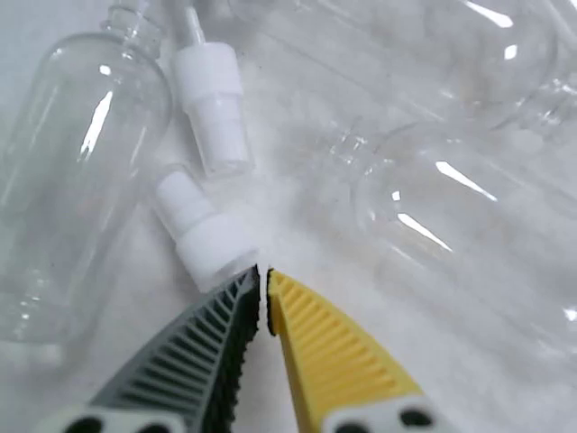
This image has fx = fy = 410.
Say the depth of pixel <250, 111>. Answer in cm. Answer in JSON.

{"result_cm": 16.4}

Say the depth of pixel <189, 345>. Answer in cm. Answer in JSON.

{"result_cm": 9.6}

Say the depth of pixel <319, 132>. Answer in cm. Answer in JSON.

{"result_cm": 15.7}

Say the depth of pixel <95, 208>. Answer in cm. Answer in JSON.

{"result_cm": 16.9}

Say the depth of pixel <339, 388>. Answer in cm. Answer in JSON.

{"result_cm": 8.7}

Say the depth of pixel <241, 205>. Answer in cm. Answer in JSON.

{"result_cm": 15.8}

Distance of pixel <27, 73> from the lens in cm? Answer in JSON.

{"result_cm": 19.0}

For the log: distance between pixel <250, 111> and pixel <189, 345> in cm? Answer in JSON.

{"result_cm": 10.0}

